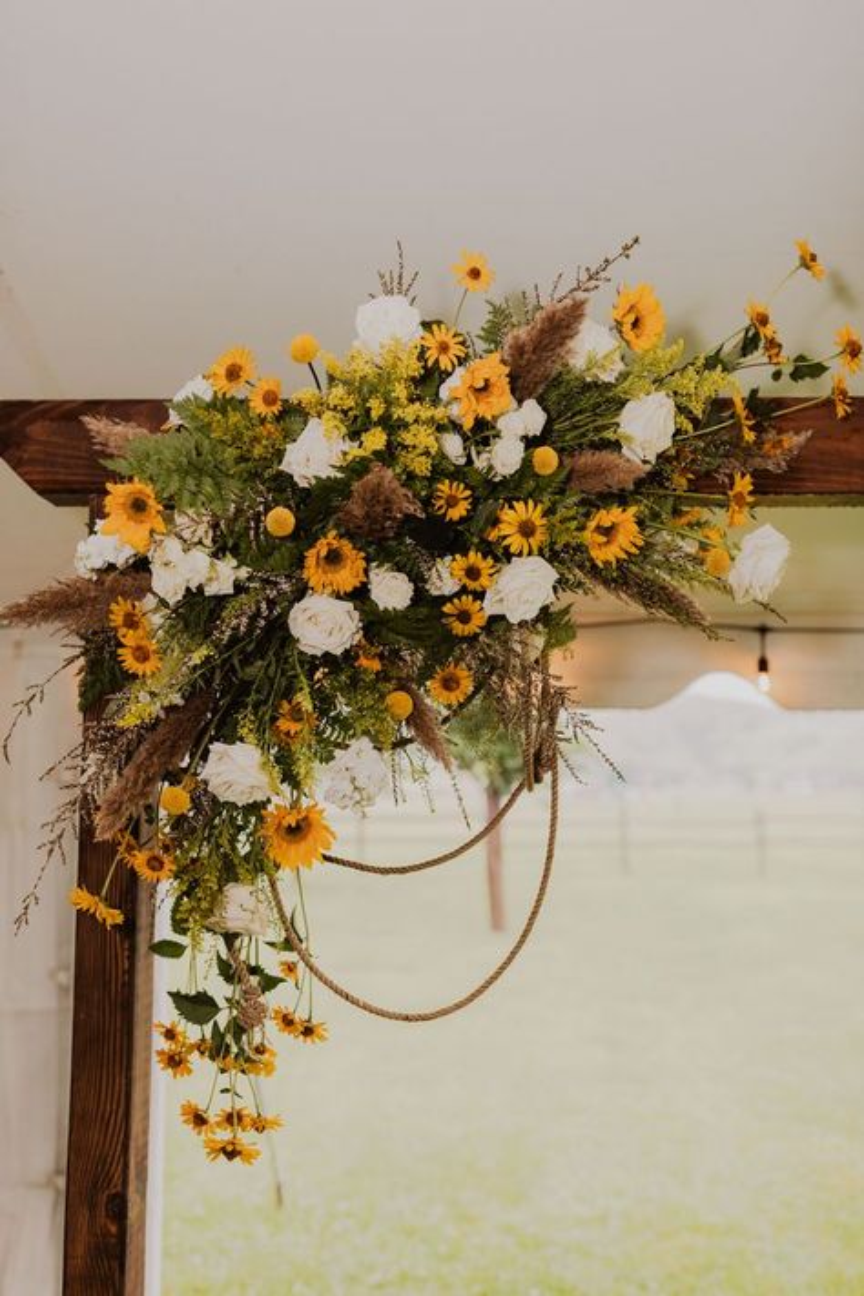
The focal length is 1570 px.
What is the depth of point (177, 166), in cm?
185.6
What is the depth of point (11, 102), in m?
1.792
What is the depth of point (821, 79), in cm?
176.7
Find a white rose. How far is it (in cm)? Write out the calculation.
Pixel: (759, 564)
Endpoints: (740, 602), (775, 527)
Span in the image = √((775 − 740)² + (602 − 527)²) = 83 px
True span ≈ 8.5 cm
Depth = focal length × true span / span in the image = 1570 × 8.5 / 83 = 160.8 cm
